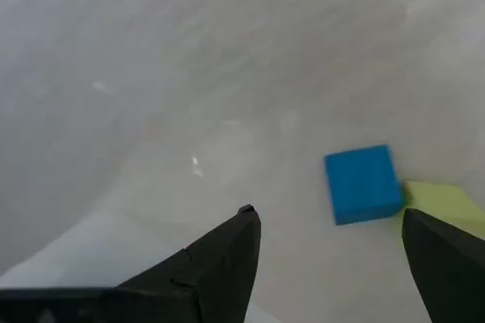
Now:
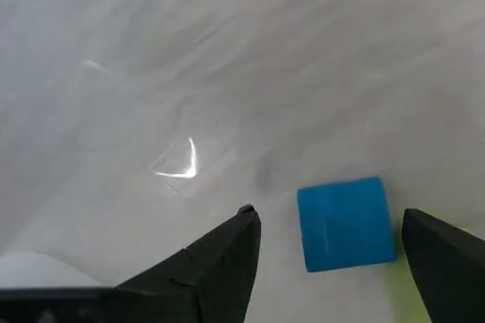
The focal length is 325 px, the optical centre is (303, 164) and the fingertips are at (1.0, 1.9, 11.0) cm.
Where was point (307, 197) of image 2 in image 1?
[331, 162]
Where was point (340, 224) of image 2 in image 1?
[358, 185]
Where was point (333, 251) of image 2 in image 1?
[354, 207]
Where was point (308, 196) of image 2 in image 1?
[332, 162]
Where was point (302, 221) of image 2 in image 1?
[329, 182]
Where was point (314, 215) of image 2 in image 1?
[337, 177]
